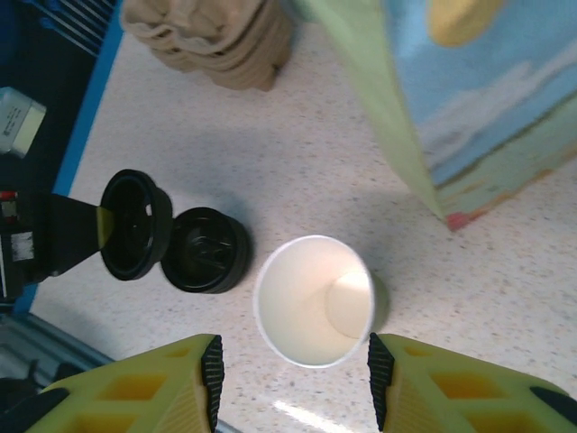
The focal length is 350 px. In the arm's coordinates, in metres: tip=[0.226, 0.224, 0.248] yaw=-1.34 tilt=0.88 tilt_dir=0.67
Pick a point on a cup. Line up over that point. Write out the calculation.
Cup: at (319, 301)
Spot straight below the gripper: (425, 336)
Gap right in the picture: about -0.091 m
Gap up in the picture: about 0.033 m
Picture right, in the arm's axes = (cos(yaw), sin(yaw)) = (cos(-1.34), sin(-1.34)) = (0.229, -0.973)
Picture up, in the arm's axes = (-sin(yaw), cos(yaw)) = (0.973, 0.229)
Move = gap right * picture right + gap up * picture up = -0.091 * (0.229, -0.973) + 0.033 * (0.973, 0.229) = (0.011, 0.096) m
Target = tip + move = (0.226, 0.224) + (0.011, 0.096) = (0.237, 0.320) m
Length of the move = sqrt(0.011^2 + 0.096^2) = 0.097 m
Lined up already (within 0.02 m)? 0.097 >= 0.02, so no
